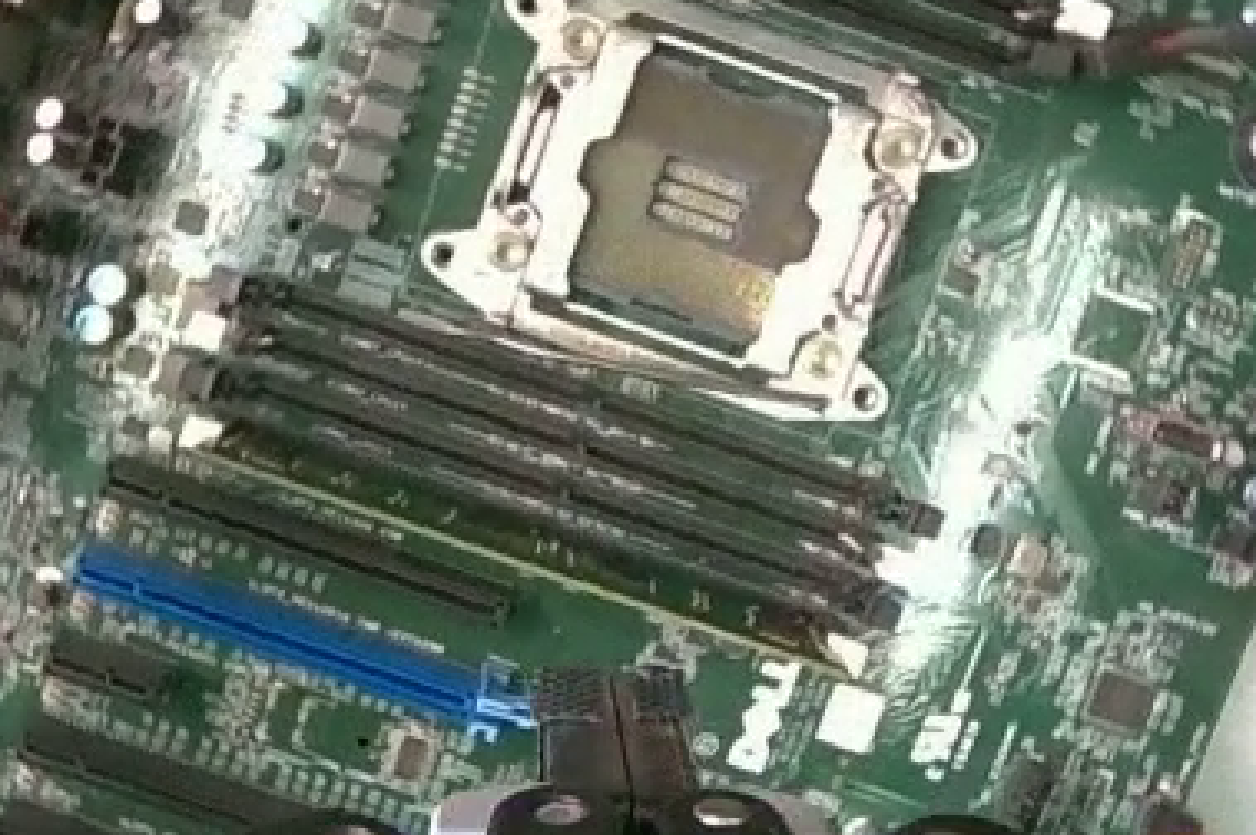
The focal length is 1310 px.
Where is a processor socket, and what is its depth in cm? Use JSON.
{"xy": [704, 187], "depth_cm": 27.5}
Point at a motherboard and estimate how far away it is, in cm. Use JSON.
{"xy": [565, 220], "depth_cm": 27.3}
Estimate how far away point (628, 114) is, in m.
0.274
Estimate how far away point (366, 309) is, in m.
0.275
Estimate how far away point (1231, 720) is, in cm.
28.4
